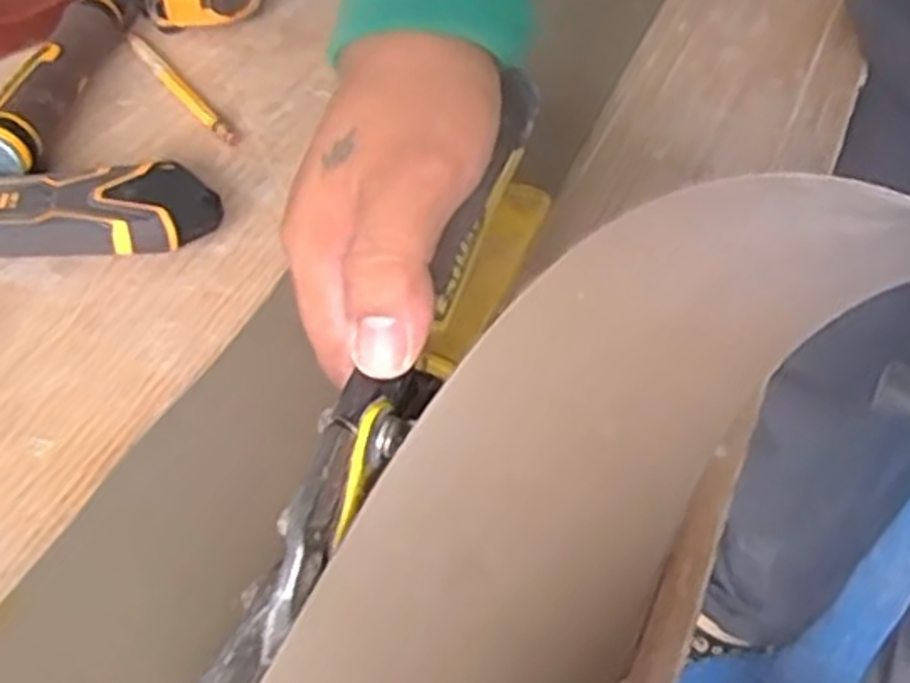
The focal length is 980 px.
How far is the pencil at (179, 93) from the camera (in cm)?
47.9
